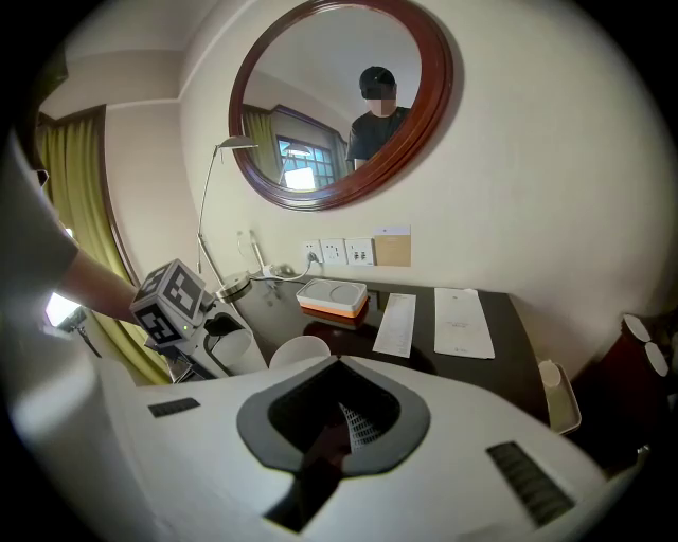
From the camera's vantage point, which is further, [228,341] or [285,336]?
[285,336]

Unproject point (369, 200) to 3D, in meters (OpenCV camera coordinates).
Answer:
(0.075, -0.202, 0.406)

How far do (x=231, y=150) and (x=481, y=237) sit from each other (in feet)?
3.240

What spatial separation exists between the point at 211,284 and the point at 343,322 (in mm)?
1263

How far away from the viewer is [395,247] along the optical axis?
43.4cm

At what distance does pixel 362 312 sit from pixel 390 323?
7.6 centimetres

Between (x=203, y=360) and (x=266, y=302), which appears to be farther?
(x=266, y=302)

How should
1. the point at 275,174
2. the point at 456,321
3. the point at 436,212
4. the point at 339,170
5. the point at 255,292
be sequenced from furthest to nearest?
1. the point at 255,292
2. the point at 275,174
3. the point at 339,170
4. the point at 436,212
5. the point at 456,321

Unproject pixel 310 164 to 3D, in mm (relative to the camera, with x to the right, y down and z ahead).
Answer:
(-91, -330, 415)

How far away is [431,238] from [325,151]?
0.373m

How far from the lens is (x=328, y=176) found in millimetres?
408

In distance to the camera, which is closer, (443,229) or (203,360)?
(203,360)

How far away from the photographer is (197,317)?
0.176 meters

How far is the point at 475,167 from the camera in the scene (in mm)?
252

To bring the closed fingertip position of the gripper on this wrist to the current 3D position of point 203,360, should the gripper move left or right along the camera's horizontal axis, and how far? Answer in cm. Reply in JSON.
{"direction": "left", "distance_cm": 17.8}

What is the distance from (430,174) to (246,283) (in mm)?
776

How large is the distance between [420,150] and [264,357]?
577 mm

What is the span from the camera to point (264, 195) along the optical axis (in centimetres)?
52.5

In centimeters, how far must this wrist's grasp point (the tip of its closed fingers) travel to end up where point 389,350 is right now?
21.9

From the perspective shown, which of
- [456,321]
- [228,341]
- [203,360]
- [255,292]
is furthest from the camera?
[255,292]

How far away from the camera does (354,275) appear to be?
545 millimetres

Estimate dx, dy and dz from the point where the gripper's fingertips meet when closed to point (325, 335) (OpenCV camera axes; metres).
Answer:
(-0.028, 0.083, 0.241)

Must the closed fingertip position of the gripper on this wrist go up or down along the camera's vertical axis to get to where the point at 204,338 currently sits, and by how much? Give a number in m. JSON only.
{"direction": "down", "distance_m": 0.038}

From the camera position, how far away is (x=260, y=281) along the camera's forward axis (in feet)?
2.224

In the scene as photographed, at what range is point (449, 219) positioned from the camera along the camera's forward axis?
33.4 cm

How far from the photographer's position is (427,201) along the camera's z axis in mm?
341

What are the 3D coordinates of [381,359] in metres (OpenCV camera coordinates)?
(0.074, 0.155, 0.268)
